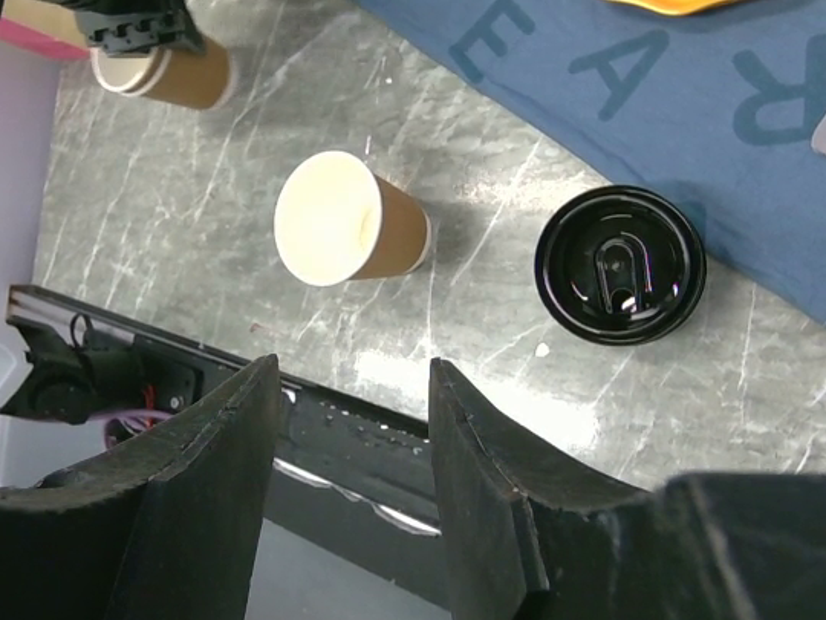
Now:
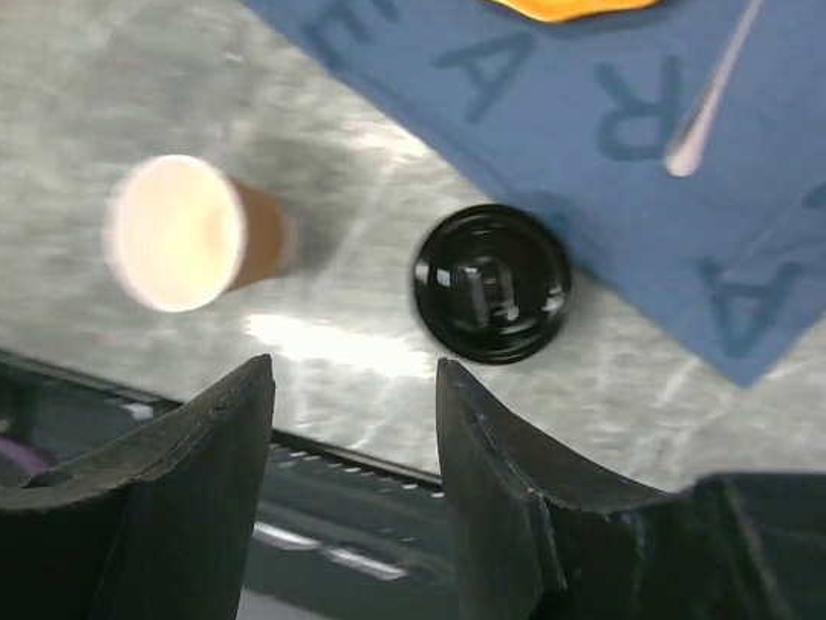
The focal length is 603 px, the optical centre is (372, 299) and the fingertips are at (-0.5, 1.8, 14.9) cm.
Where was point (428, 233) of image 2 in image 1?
[552, 218]
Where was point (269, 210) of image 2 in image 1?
[411, 207]
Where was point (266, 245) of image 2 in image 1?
[407, 239]
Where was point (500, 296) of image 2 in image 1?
[627, 281]
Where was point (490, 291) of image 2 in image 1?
[615, 276]
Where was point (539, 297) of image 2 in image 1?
[666, 280]
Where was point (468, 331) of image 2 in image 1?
[592, 316]
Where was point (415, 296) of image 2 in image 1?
[537, 281]
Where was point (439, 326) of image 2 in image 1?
[561, 311]
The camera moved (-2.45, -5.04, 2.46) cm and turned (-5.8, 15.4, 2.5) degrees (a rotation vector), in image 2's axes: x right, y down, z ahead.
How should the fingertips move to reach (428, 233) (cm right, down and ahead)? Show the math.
Match in image 1: (552, 218)
Lens distortion: small
Corrected for the turn = (552, 218) rotated by (5.8, -15.4, -2.5) degrees = (382, 155)
Shift in y = 155 - 233 = -78 px
Pixels from centre = 155 - 299 = -144 px
Depth = (focal length * move down - pixels from centre * move ahead) / shift = (603 * (-5.04) - (-144) * 2.46) / (-78) = (-3039.12 - (-354.24)) / (-78) = -2684.88 / (-78) = 34.4 cm
Right of the camera = (x - centre x) * depth / focal length = (428 - 372) * 34.4 / 603 = 3.2 cm
Down from the camera = (y - centre y) * depth / focal length = (233 - 299) * 34.4 / 603 = -3.8 cm
Offset = (right, down, depth) - fingertips = (3.2, -3.8, 34.4) - (-0.5, 1.8, 14.9) = (3.7, -5.6, 19.5) cm
Between the fingers? no
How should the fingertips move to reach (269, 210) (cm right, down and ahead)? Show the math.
Match in image 1: (411, 207)
Lens distortion: small
Corrected for the turn = (411, 207) rotated by (5.8, -15.4, -2.5) degrees = (240, 142)
Shift in y = 142 - 210 = -68 px
Pixels from centre = 142 - 299 = -157 px
Depth = (focal length * move down - pixels from centre * move ahead) / shift = (603 * (-5.04) - (-157) * 2.46) / (-68) = (-3039.12 - (-386.22)) / (-68) = -2652.9 / (-68) = 39.0 cm
Right of the camera = (x - centre x) * depth / focal length = (269 - 372) * 39.0 / 603 = -6.7 cm
Down from the camera = (y - centre y) * depth / focal length = (210 - 299) * 39.0 / 603 = -5.8 cm
Offset = (right, down, depth) - fingertips = (-6.7, -5.8, 39.0) - (-0.5, 1.8, 14.9) = (-6.2, -7.6, 24.1) cm
Between the fingers? no
